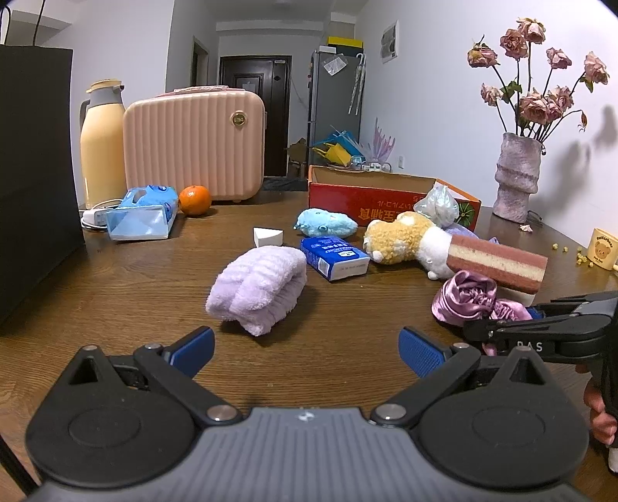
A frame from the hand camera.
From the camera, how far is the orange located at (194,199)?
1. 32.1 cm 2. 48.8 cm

2. 48.8 cm

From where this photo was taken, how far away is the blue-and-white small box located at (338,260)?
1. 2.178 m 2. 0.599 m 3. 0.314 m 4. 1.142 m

3. 0.314 m

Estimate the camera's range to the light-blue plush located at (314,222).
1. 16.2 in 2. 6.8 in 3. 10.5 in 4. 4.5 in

1. 16.2 in

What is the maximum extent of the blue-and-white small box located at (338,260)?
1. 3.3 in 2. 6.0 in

1. 3.3 in

